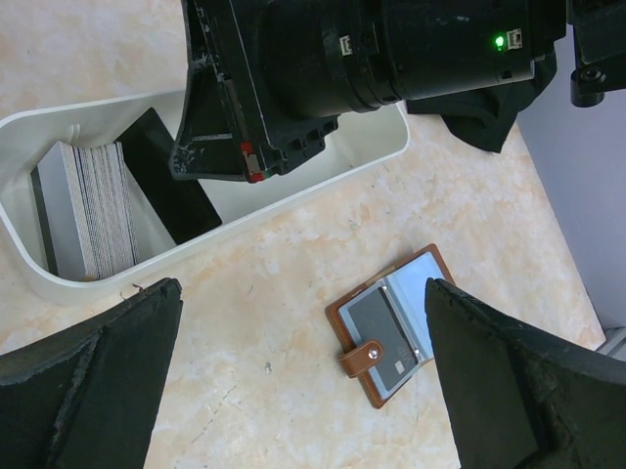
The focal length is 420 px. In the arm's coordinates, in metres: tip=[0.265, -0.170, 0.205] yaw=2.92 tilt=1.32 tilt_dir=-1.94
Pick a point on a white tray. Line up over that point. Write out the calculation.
White tray: pixel (371, 139)
Going straight down, the gripper lands at: (164, 354)
Error right in the image: about 0.174 m
Error up in the image: about 0.226 m
Image right, in the arm's axes = (cos(yaw), sin(yaw)) = (cos(2.92), sin(2.92)) = (-0.976, 0.220)
Image up, in the arm's axes = (-sin(yaw), cos(yaw)) = (-0.220, -0.976)
Move = error right * image right + error up * image up = 0.174 * (-0.976, 0.220) + 0.226 * (-0.220, -0.976) = (-0.220, -0.182) m
Goal = tip + move = (0.265, -0.170) + (-0.220, -0.182) = (0.045, -0.352) m
Distance to move = sqrt((-0.220)^2 + (-0.182)^2) = 0.286 m
Lined up before moving (within 0.02 m)? 0.286 >= 0.02, so no
